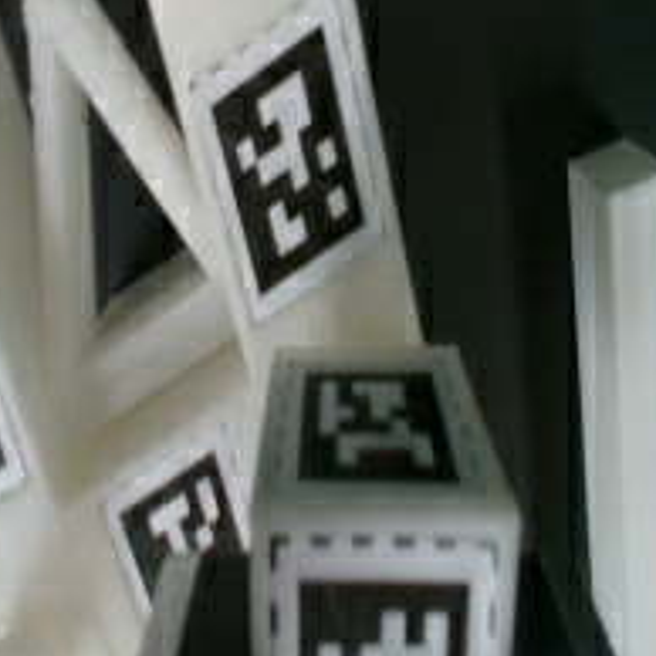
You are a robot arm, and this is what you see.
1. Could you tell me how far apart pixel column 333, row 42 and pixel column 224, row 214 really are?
Pixel column 333, row 42 and pixel column 224, row 214 sit about 3.5 cm from each other.
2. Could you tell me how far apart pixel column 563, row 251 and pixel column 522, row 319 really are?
Pixel column 563, row 251 and pixel column 522, row 319 sit about 2.0 cm from each other.
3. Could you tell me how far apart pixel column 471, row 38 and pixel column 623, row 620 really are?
Pixel column 471, row 38 and pixel column 623, row 620 sit about 12.6 cm from each other.
